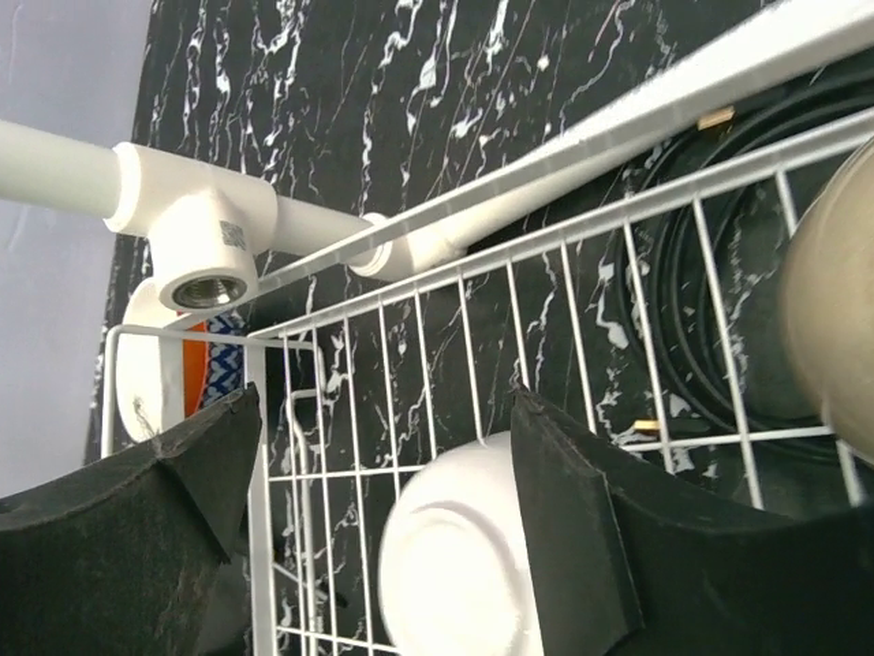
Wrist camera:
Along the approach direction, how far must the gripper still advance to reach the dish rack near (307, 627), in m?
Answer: Roughly 0.020 m ahead of the tips.
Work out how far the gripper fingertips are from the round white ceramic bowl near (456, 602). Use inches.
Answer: roughly 3.4 in
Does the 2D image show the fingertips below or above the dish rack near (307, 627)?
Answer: In the 2D image, the fingertips are above the dish rack near (307, 627).
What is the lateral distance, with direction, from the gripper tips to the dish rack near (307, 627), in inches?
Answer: Roughly 2.4 in to the left for the dish rack near (307, 627).
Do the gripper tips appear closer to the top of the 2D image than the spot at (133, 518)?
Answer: Yes.
